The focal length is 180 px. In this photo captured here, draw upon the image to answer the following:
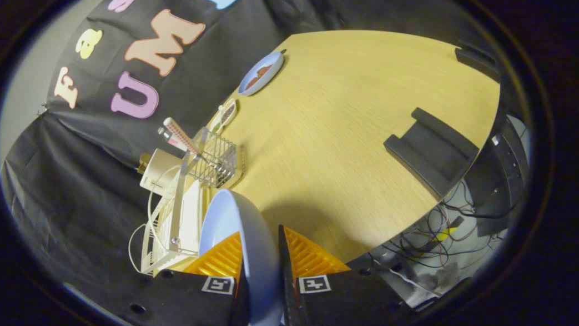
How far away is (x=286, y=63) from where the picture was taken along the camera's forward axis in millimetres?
438

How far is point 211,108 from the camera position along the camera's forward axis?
0.889 meters

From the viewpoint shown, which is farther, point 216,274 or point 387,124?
point 387,124

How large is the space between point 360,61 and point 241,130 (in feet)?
1.054

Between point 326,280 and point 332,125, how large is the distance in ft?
0.697

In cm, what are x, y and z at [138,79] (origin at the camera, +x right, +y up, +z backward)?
(-77.4, 50.3, -59.9)

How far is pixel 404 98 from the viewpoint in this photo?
0.171 meters

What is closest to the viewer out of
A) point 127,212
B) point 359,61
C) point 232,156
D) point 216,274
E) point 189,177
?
point 216,274

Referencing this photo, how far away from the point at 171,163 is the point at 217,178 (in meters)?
0.494

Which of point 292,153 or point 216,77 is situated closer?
point 292,153

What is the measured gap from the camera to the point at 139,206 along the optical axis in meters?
0.775

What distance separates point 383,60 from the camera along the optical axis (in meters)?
0.207

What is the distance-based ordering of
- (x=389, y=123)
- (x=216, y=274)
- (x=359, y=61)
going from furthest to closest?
(x=359, y=61) > (x=389, y=123) > (x=216, y=274)

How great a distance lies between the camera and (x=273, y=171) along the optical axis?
0.278 m

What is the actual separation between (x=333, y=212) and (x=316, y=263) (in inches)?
3.84

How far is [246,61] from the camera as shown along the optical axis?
2.353ft

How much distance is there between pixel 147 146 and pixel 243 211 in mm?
1177

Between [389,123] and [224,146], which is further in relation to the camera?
[224,146]

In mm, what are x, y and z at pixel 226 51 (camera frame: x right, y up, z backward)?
(-277, 596, -652)

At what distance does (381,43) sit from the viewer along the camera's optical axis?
0.218 metres

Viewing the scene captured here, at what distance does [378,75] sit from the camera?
0.208 metres

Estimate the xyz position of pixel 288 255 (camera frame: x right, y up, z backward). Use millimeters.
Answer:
(1, -64, -98)

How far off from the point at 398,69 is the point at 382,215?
0.703 ft
